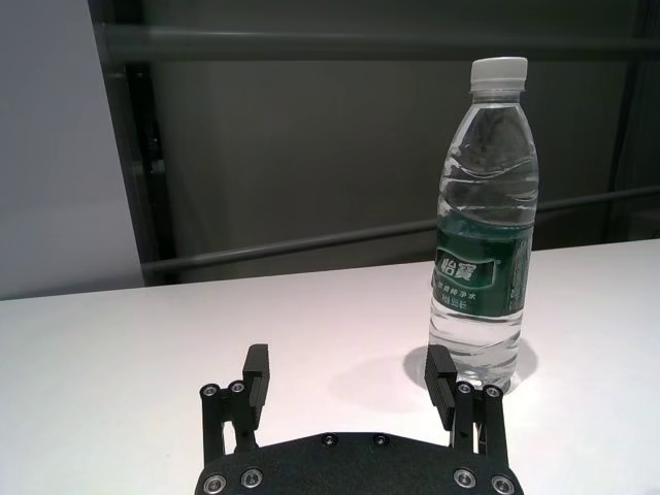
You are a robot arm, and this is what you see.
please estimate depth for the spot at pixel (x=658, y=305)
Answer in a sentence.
From where the picture was taken, the spot at pixel (x=658, y=305) is about 402mm away.
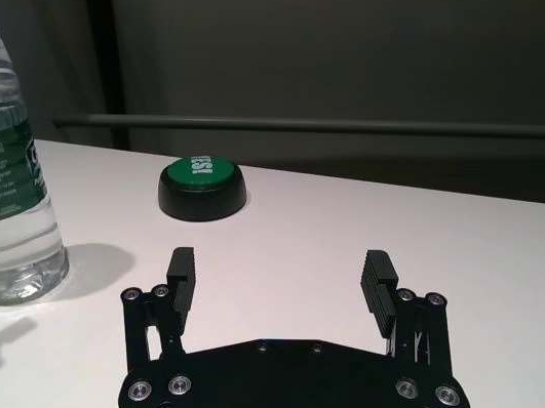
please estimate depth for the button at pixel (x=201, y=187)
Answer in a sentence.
From where the picture was taken, the button at pixel (x=201, y=187) is about 345mm away.
